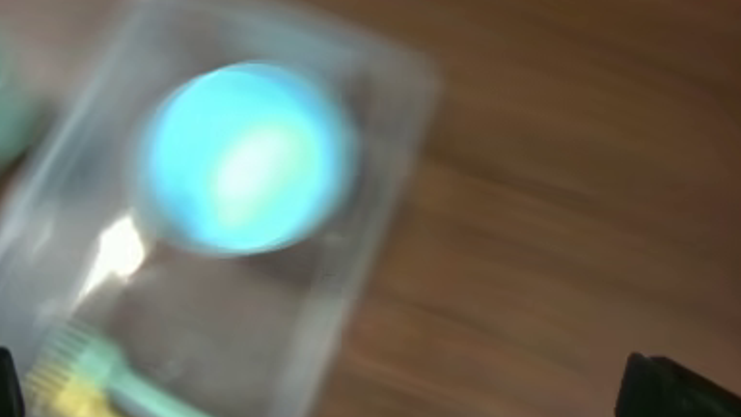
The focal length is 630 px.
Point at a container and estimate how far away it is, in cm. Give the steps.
Location: (222, 325)
Edge pixels: (33, 158), (358, 293)
Size in pixels = sqrt((358 - 33)^2 + (293 - 158)^2) = 352 px
Physical size ≈ 25.3 cm
Depth = focal length * physical size / size in pixels = 630 * 25.3 / 352 = 45.3 cm
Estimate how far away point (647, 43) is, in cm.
47.5
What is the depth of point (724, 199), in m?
0.43
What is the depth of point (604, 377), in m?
0.40
